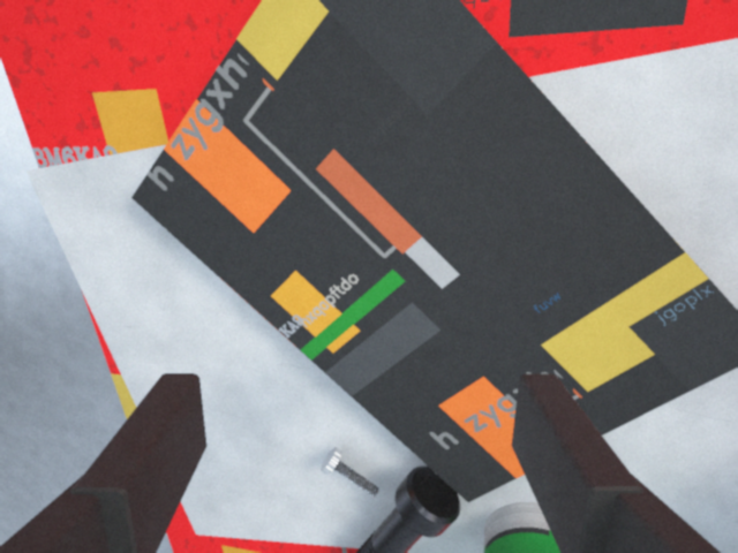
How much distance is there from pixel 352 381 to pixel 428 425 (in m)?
0.041

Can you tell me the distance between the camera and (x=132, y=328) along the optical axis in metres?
0.268

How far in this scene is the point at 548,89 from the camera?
0.172 metres

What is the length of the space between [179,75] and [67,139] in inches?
2.72

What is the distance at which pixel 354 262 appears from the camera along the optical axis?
202 mm

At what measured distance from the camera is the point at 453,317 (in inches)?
7.98

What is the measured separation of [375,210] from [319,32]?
0.212 feet

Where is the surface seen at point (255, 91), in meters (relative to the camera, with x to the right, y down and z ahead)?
(-0.042, -0.068, 0.182)

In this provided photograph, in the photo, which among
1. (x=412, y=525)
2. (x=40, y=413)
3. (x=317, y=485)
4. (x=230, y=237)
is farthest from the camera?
(x=40, y=413)

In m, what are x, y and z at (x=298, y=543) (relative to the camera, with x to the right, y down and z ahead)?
(-0.045, 0.170, 0.315)

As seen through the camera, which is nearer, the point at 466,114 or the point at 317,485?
the point at 466,114

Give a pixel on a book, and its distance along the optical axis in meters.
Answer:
[431, 230], 0.189 meters

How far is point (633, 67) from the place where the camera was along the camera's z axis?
16.4 cm

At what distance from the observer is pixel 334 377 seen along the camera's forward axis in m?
0.231

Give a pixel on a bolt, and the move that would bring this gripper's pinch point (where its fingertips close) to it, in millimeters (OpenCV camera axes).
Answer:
[347, 471], offset (-9, 71, 140)

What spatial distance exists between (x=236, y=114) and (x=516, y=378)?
0.507 ft

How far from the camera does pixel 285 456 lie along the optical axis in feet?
0.931

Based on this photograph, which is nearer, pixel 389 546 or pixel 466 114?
pixel 466 114

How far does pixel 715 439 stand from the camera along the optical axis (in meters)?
0.216
